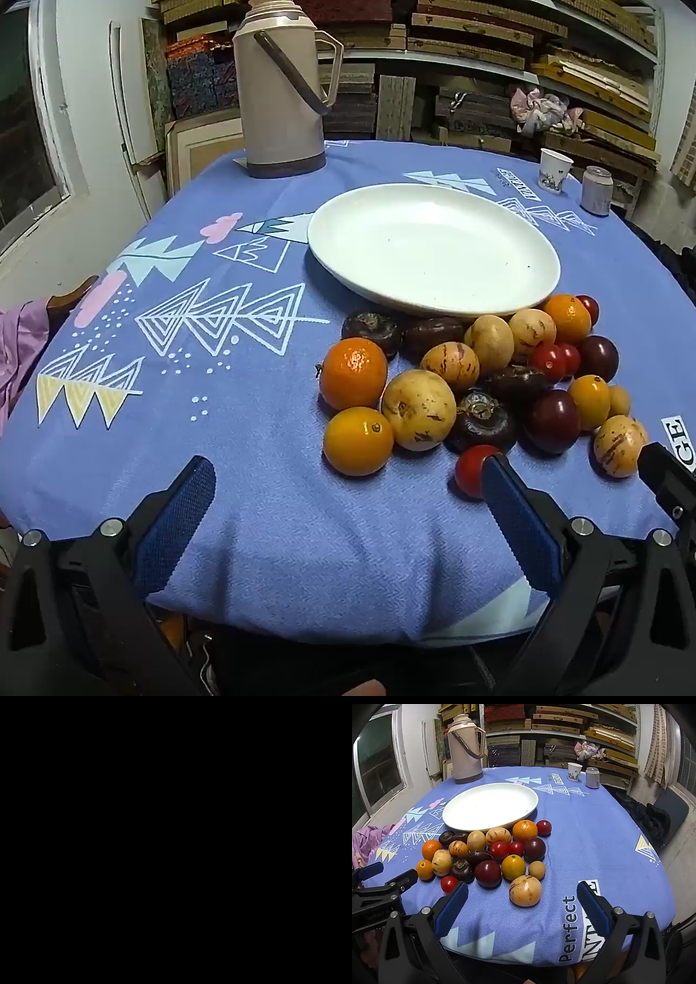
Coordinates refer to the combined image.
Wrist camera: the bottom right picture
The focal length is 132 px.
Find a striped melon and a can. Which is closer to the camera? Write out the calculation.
Striped melon: at (526, 890), depth ~ 15.4 cm
Can: at (592, 778), depth ~ 45.2 cm
Comparison: 15.4 < 45.2
Closer to the camera: striped melon
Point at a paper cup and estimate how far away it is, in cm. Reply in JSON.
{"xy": [574, 771], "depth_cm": 51.0}
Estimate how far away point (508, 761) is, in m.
1.338
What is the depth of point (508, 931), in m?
0.142
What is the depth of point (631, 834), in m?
0.270
